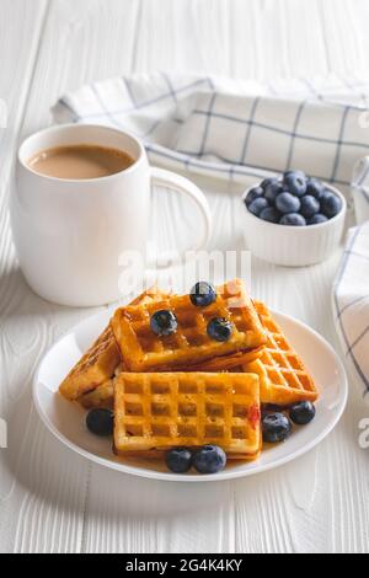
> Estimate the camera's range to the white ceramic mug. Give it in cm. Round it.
99 centimeters
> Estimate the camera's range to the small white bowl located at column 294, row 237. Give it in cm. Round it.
107 centimeters
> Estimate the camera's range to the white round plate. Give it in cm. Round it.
86 centimeters
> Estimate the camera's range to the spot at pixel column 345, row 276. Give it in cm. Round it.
102 centimeters
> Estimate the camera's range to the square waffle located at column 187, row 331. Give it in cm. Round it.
89 centimeters
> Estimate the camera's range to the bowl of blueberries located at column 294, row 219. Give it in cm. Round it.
107 centimeters
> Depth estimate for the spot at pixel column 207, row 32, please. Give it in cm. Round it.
141 centimeters
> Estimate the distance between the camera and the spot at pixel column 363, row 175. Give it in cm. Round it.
112 centimeters
